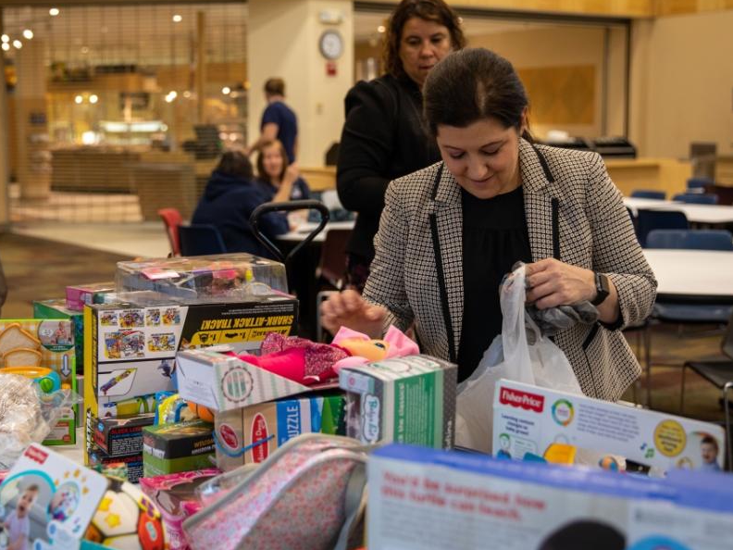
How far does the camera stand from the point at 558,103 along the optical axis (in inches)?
623

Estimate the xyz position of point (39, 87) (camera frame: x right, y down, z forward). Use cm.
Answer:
(-408, -234, 1303)

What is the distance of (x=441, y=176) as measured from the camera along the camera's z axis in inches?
84.2

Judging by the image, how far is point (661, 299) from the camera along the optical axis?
4048 millimetres

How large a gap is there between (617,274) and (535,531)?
113cm

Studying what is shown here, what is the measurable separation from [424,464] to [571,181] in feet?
3.73

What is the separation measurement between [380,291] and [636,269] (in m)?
0.51

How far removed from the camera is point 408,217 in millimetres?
2156

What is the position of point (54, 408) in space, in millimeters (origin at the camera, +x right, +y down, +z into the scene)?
(-594, 255, 2000)

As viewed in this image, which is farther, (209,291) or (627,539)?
(209,291)

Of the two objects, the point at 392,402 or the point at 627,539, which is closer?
the point at 627,539

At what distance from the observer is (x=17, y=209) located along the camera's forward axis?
13.3 metres

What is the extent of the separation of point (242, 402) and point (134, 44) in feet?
39.2

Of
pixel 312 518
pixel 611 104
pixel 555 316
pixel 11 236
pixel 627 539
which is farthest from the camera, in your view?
pixel 611 104

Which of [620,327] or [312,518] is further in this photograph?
[620,327]

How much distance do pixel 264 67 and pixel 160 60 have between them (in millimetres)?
1855

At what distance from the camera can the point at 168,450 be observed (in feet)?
5.27

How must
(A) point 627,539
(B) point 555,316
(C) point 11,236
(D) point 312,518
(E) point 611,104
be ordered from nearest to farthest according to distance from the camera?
(A) point 627,539 < (D) point 312,518 < (B) point 555,316 < (C) point 11,236 < (E) point 611,104

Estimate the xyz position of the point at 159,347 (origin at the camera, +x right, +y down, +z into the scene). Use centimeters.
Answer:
(-37, 13, 188)

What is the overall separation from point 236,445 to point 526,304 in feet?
1.99

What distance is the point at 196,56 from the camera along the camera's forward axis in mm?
12839

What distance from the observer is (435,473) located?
1.02 meters

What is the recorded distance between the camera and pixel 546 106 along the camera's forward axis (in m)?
16.2
